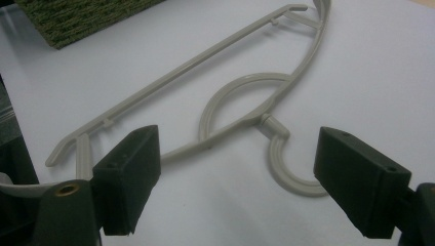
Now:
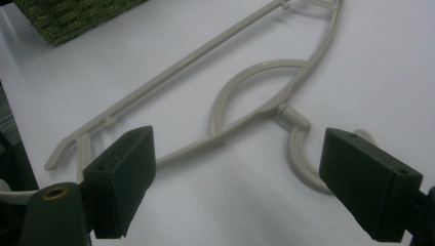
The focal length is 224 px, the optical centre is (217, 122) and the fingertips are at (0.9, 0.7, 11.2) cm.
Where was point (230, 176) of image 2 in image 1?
[215, 177]
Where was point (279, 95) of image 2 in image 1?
[263, 106]
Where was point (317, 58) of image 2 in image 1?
[300, 73]
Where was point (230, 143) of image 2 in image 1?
[217, 148]
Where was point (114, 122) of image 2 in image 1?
[111, 124]
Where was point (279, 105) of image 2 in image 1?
[263, 114]
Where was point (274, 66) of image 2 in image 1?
[260, 78]
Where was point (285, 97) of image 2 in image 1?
[268, 108]
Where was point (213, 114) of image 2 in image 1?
[203, 120]
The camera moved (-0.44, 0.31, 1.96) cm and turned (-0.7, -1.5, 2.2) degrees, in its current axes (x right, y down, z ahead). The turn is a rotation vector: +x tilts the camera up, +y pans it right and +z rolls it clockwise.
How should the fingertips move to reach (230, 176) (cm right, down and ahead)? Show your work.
In image 1: (215, 177)
Lens distortion: small
With the camera's turn undone = (215, 177) rotated by (0.7, 1.5, -2.2) degrees = (223, 174)
Shift in x = 223 - 230 = -7 px, too small to triangulate
Estimated depth ≈ 16.7 cm
Right of the camera = (x - centre x) × depth / focal length = (230 - 217) × 16.7 / 224 = 1.0 cm
Down from the camera = (y - centre y) × depth / focal length = (176 - 122) × 16.7 / 224 = 4.0 cm
From the fingertips = (right, down, depth) - fingertips = (1.0, 4.0, 16.7) - (0.9, 0.7, 11.2) = (0.1, 3.3, 5.5) cm
Between the fingers? no
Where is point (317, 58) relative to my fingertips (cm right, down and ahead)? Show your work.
In image 1: (300, 73)
Lens distortion: small
With the camera's turn undone = (300, 73) rotated by (0.7, 1.5, -2.2) degrees = (305, 66)
Shift in x = 305 - 317 = -12 px
Pixels from centre = 305 - 217 = 88 px
Depth = (focal length × move right - pixels from centre × move ahead) / shift = (224 × (-0.44) - 88 × 1.96) / (-12) = (-98.56 - 172.48) / (-12) = -271.04 / (-12) = 22.6 cm
Right of the camera = (x - centre x) × depth / focal length = (317 - 217) × 22.6 / 224 = 10.1 cm
Down from the camera = (y - centre y) × depth / focal length = (58 - 122) × 22.6 / 224 = -6.5 cm
From the fingertips = (right, down, depth) - fingertips = (10.1, -6.5, 22.6) - (0.9, 0.7, 11.2) = (9.2, -7.2, 11.4) cm
Between the fingers? no
